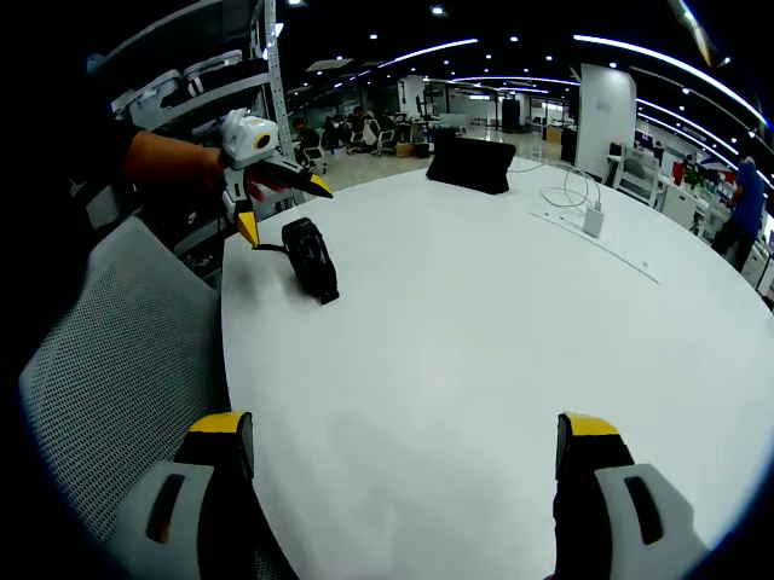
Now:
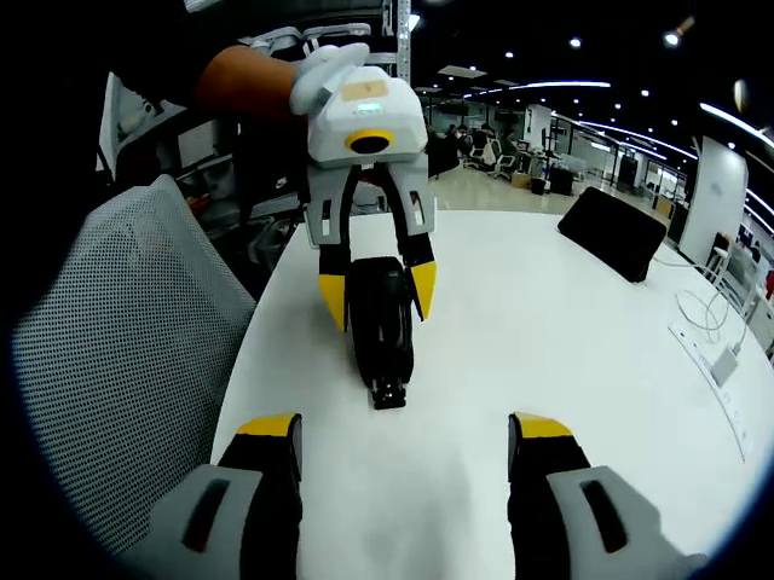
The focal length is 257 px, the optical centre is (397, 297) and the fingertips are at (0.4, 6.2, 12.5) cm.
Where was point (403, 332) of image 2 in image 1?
[323, 252]
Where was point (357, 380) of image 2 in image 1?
[306, 296]
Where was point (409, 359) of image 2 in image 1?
[331, 268]
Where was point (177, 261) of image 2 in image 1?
[153, 278]
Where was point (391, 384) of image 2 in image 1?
[326, 287]
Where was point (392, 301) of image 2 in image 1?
[311, 237]
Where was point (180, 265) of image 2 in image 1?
[157, 279]
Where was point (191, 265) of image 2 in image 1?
[165, 277]
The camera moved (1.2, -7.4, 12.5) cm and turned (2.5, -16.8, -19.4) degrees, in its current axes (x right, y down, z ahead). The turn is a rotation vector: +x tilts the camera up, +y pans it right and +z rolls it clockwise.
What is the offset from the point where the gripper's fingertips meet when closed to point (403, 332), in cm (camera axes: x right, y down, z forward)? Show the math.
In image 1: (323, 252)
Lens distortion: small
Corrected for the turn = (323, 252) rotated by (-2.5, 16.8, 19.4) degrees = (416, 256)
Disparity in y = 256 - 332 = -76 px
Pixels from centre = 256 - 297 = -41 px
Depth = (focal length * move down - pixels from centre * move ahead) / disparity = (257 * (-7.4) - (-41) * 12.5) / (-76) = (-1901.8 - (-512.5)) / (-76) = -1389.3 / (-76) = 18.3 cm
Right of the camera = (x - centre x) * depth / focal length = (403 - 397) * 18.3 / 257 = 0.4 cm
Down from the camera = (y - centre y) * depth / focal length = (332 - 297) * 18.3 / 257 = 2.5 cm
Offset = (right, down, depth) - fingertips = (0.4, 2.5, 18.3) - (0.4, 6.2, 12.5) = (0.0, -3.7, 5.8) cm
Between the fingers? no
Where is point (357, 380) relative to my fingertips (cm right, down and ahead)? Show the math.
In image 1: (306, 296)
Lens distortion: small
Corrected for the turn = (306, 296) rotated by (-2.5, 16.8, 19.4) degrees = (387, 291)
Disparity in y = 291 - 380 = -89 px
Pixels from centre = 291 - 297 = -6 px
Depth = (focal length * move down - pixels from centre * move ahead) / disparity = (257 * (-7.4) - (-6) * 12.5) / (-89) = (-1901.8 - (-75)) / (-89) = -1826.8 / (-89) = 20.5 cm
Right of the camera ≈ -3.3 cm
Down from the camera ≈ 6.9 cm
Offset = (right, down, depth) - fingertips = (-3.3, 6.9, 20.5) - (0.4, 6.2, 12.5) = (-3.7, 0.7, 8.0) cm
Between the fingers? no
